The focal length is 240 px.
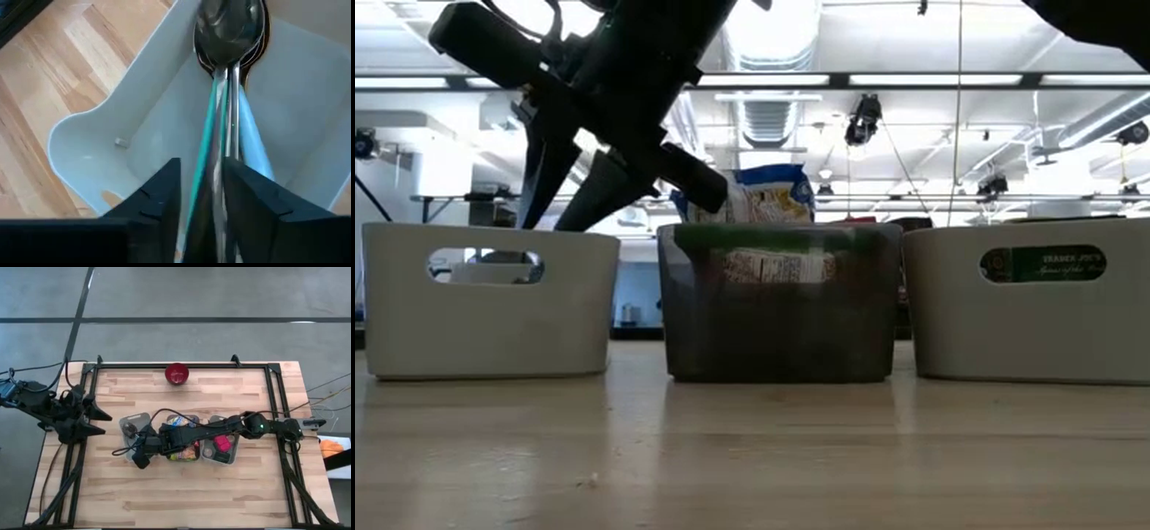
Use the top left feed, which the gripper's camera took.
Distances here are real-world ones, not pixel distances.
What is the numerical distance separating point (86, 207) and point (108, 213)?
16.5 cm

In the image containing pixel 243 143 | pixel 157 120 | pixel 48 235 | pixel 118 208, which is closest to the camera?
pixel 48 235

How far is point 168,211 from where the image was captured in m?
0.069

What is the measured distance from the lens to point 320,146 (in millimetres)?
165

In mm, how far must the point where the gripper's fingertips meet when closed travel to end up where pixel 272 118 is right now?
99

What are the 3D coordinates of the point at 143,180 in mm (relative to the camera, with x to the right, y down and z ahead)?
(-26, 41, 198)

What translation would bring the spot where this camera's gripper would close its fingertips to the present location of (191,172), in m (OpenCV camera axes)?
(-0.002, 0.015, 0.079)

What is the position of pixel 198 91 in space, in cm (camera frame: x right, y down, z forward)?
(2.0, -3.4, 20.0)

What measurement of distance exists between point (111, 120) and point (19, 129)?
0.135m

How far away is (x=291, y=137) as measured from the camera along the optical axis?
17.5 cm

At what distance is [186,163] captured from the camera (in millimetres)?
191

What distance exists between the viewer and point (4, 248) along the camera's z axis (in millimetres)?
36

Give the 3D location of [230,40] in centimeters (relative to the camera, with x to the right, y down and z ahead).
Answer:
(3.5, -5.7, 14.7)

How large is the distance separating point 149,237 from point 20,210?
0.232 metres

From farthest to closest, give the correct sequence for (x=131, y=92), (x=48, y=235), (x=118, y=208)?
(x=131, y=92)
(x=118, y=208)
(x=48, y=235)

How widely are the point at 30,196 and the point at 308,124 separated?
251 mm

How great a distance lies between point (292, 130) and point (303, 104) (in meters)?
0.023

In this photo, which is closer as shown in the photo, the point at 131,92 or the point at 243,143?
the point at 243,143

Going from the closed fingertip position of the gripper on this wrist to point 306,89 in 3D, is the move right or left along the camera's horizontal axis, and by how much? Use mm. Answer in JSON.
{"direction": "right", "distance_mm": 88}

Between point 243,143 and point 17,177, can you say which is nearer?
point 243,143

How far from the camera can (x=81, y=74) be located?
0.242 metres

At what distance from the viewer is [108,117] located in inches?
6.75

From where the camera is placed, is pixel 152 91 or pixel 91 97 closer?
pixel 152 91

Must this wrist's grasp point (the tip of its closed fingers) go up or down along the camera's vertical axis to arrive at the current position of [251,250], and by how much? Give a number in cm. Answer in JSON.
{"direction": "down", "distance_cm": 2.0}

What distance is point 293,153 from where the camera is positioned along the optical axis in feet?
0.565

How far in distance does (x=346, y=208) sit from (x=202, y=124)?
0.117 meters

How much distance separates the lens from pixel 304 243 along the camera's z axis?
46mm
